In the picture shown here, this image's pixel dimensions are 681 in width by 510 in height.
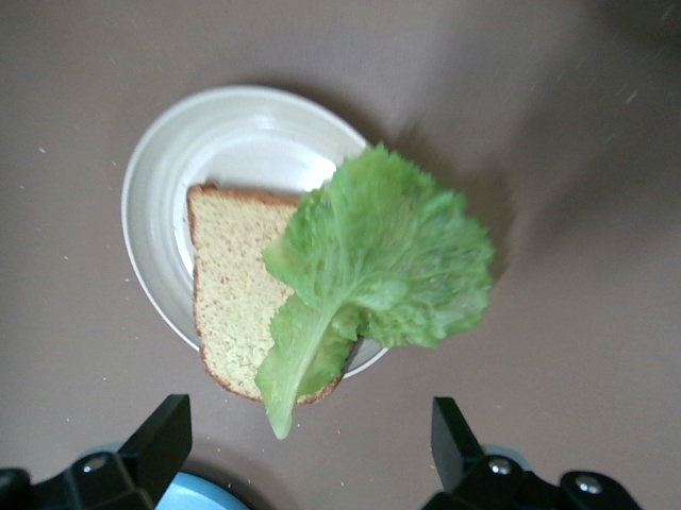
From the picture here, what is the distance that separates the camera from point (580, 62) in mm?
198

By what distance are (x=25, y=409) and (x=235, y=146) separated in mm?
419

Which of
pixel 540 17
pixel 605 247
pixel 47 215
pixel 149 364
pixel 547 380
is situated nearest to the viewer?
pixel 540 17

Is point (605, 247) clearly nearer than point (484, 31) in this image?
No

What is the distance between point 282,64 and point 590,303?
0.23 m

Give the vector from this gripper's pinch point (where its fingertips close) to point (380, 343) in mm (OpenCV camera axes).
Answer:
(35, -4, 102)

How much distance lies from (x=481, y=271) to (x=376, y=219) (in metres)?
0.06

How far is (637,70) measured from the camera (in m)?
0.19

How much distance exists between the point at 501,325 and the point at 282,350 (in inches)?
5.49

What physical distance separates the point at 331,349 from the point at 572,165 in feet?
0.55

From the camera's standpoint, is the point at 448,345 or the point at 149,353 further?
the point at 149,353

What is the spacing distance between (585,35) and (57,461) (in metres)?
0.63

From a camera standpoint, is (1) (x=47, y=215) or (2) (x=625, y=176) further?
(1) (x=47, y=215)

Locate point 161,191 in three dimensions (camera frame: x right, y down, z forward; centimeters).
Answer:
(-12.1, -4.3, 27.2)

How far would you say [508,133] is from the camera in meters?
0.22

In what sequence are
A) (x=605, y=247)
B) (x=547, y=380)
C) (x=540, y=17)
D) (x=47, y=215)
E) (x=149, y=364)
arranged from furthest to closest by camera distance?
1. (x=149, y=364)
2. (x=47, y=215)
3. (x=547, y=380)
4. (x=605, y=247)
5. (x=540, y=17)

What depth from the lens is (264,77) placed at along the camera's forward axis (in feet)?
0.79

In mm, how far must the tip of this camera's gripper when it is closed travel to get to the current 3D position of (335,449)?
211

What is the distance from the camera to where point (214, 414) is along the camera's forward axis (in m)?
0.37

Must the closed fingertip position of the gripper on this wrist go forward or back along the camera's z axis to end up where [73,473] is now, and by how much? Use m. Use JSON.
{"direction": "back", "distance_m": 0.062}

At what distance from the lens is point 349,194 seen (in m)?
0.21

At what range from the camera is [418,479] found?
33.5cm

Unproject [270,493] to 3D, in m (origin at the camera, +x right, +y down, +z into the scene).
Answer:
(-0.070, 0.229, 0.395)

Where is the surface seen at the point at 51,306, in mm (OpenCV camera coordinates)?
(-266, 45, 372)

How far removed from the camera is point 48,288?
363 mm

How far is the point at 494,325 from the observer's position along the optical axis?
265mm

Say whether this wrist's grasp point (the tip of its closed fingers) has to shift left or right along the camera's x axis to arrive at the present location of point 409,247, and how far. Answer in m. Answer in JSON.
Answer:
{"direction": "right", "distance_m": 0.045}
